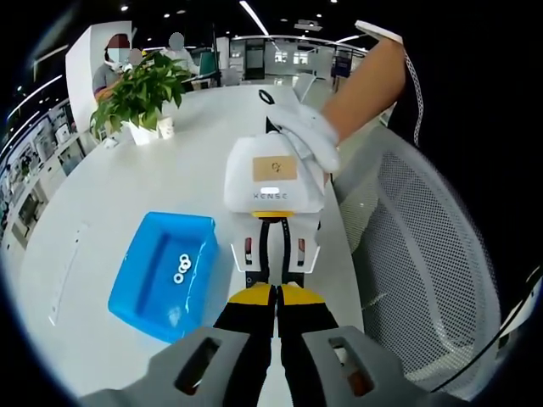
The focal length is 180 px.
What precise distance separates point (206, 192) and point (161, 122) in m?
0.397

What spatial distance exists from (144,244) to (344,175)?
1.274ft

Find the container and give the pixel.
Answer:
(136,309)

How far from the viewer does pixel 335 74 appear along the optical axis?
14.143 ft

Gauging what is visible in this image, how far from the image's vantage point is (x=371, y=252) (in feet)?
0.851

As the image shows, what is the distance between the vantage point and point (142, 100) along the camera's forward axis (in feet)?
1.237

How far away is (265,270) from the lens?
0.164 meters

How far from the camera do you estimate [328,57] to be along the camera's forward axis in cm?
402.9

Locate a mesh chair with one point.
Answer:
(424, 253)

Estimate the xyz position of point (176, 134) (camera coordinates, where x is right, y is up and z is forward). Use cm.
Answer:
(-36.4, 26.0, 56.0)

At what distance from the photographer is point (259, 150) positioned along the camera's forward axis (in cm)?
10.6

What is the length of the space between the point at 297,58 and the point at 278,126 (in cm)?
611.3

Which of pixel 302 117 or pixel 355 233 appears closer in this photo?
pixel 302 117

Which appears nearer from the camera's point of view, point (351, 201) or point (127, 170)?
point (351, 201)

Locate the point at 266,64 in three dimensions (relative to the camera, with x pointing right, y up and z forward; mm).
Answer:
(-252, 4428, 4387)

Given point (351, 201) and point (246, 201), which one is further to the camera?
point (351, 201)

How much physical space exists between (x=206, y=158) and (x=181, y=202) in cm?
15.6

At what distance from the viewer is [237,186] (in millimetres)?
105

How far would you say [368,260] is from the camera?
0.841ft
